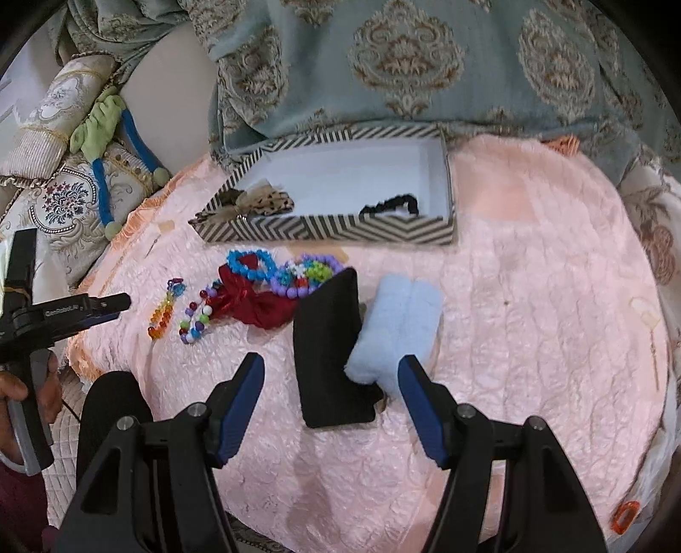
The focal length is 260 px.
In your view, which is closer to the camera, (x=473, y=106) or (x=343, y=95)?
(x=473, y=106)

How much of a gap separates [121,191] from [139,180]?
8.3 centimetres

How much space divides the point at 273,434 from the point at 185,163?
2.864 feet

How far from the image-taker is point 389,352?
5.31 inches

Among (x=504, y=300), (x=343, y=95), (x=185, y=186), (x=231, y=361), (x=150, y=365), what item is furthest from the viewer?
(x=185, y=186)

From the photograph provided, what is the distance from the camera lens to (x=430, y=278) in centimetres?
21.2

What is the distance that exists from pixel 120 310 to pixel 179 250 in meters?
0.17

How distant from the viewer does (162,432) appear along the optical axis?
6.3cm

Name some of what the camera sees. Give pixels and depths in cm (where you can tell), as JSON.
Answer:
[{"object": "purple bead bracelet", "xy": [309, 277]}, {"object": "leopard bow", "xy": [256, 204], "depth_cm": 32.5}, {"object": "black hair tie", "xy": [390, 204]}, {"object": "blue bead bracelet", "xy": [251, 264]}, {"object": "green-and-blue plush", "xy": [107, 128]}, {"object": "teal patterned drape", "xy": [404, 64]}]

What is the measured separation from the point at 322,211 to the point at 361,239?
0.08 metres

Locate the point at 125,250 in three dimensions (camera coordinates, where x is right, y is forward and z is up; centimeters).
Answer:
(-44.4, 43.8, 8.7)

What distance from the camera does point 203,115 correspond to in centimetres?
54.8

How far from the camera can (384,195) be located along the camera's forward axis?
29.7cm

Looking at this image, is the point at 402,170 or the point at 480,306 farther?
the point at 402,170

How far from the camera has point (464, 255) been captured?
217 millimetres

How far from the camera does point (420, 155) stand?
33.1 cm

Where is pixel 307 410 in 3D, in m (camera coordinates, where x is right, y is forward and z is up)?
(-0.013, 0.151, -0.075)

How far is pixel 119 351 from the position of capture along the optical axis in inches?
10.95
